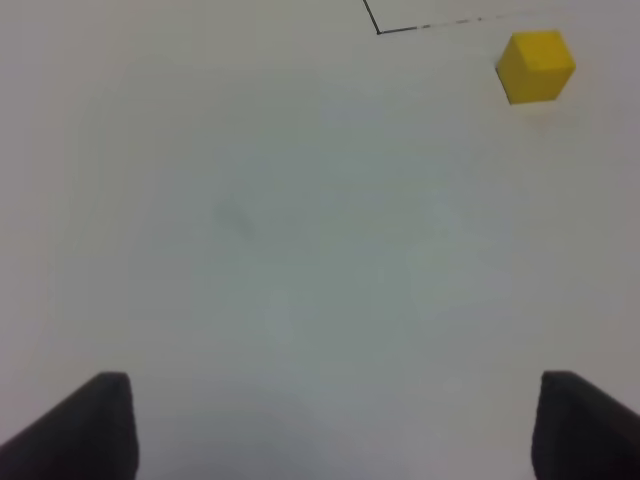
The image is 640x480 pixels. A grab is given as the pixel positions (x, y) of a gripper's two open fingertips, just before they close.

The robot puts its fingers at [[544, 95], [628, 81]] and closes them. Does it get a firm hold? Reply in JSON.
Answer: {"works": false, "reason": "finger_hits_object"}

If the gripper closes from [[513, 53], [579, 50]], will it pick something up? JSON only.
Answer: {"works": false, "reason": "finger_hits_object"}

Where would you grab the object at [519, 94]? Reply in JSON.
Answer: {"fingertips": [[488, 52], [567, 109]]}

